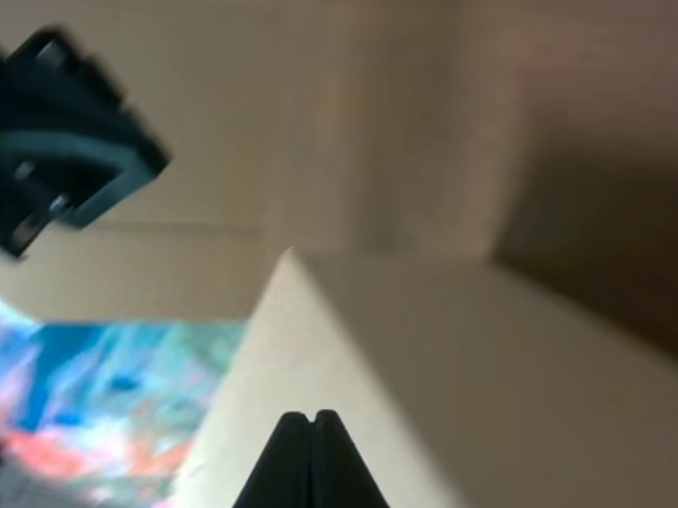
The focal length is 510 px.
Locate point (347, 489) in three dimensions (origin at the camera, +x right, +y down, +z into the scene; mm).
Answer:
(1, 31, 66)

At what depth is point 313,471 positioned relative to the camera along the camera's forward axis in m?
0.070

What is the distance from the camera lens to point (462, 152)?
0.833 ft

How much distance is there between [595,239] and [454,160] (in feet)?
0.317

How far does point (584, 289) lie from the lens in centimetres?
18.2

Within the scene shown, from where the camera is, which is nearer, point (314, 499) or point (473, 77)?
point (314, 499)

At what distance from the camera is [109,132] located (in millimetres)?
201

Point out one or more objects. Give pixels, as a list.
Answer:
- lid (513, 406)

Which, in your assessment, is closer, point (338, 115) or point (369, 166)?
point (369, 166)

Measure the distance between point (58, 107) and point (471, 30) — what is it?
189mm

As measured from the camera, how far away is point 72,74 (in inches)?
8.74

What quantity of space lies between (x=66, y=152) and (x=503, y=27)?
0.192 meters

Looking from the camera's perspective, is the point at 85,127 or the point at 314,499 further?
the point at 85,127

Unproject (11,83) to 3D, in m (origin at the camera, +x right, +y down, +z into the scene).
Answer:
(-0.141, -0.073, 0.209)

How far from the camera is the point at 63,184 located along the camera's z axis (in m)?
0.221

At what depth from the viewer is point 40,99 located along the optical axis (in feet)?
0.677

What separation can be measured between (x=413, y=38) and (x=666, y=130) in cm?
18.1

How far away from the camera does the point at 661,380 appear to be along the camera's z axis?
14.6 cm
